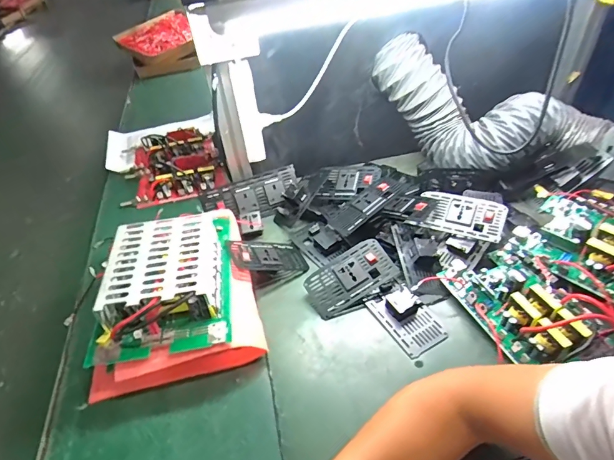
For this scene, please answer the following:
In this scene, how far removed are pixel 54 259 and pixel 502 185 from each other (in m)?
0.84

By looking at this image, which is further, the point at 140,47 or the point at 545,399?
the point at 140,47

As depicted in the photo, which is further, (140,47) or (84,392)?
(140,47)

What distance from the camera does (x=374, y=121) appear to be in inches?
32.04

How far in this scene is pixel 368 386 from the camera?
492mm

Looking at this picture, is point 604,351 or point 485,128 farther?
point 485,128

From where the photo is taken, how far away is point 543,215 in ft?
2.15

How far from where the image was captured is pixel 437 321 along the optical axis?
55.0cm

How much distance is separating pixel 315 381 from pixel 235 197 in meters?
0.38

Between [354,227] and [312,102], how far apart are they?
0.896ft

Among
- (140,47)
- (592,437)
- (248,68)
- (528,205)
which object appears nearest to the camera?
(592,437)

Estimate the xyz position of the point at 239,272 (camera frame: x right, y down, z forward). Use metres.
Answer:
(-0.104, 0.066, 0.595)

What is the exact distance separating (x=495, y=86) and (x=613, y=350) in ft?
1.85

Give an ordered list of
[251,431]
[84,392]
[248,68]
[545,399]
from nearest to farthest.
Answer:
[545,399] → [251,431] → [84,392] → [248,68]

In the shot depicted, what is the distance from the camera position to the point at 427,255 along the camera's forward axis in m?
0.58

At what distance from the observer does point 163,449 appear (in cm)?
45.8

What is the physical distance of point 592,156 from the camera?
66.2cm

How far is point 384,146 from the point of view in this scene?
845 mm

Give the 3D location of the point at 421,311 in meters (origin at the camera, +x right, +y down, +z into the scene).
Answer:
(0.165, 0.118, 0.561)

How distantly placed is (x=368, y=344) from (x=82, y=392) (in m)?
0.39

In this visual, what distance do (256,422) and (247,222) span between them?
0.34 metres

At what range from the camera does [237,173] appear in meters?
0.74

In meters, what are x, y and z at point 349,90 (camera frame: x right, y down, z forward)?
(0.081, -0.270, 0.749)
